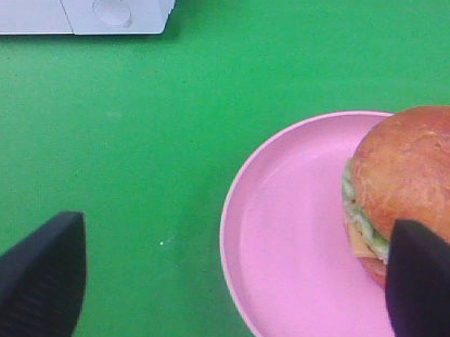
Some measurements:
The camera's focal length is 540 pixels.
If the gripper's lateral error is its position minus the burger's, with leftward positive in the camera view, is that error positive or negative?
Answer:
positive
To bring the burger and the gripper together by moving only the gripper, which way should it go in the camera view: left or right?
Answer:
right
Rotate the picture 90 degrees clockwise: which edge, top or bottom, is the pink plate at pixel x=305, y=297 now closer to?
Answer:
bottom
